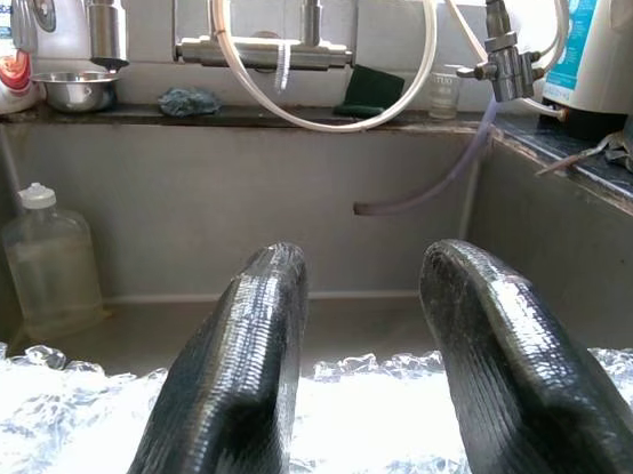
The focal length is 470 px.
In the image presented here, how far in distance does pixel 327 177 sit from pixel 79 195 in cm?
27.8

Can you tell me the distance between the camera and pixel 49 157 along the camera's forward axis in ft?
1.62

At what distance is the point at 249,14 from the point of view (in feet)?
1.65

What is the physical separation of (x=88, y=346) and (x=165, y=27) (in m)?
0.35

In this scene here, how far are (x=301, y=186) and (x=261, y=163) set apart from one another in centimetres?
5.2

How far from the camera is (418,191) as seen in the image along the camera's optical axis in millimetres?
537

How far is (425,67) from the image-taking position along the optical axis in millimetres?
500

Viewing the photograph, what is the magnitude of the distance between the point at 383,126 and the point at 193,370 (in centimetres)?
47.2

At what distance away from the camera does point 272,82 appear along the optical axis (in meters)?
0.49

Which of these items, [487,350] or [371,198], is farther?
[371,198]

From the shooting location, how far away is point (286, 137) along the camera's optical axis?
502 millimetres

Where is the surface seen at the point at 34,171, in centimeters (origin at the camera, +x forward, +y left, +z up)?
(49.7, 30.2, 7.0)

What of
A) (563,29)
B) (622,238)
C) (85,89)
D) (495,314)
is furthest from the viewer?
(85,89)

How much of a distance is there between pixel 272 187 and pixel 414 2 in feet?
0.87

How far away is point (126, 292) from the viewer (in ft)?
1.85

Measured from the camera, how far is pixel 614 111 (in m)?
0.42

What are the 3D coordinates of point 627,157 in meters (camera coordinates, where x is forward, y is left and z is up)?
(0.357, -0.255, 0.066)

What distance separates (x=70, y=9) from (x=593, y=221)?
0.54 meters

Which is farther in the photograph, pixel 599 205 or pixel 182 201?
pixel 182 201

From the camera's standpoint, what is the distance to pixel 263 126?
48.7cm

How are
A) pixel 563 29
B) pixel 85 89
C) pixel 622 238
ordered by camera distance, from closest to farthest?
pixel 622 238 → pixel 563 29 → pixel 85 89

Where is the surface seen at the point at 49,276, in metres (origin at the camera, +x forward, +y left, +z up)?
(0.482, 0.277, -0.041)

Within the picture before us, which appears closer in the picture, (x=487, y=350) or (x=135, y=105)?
(x=487, y=350)
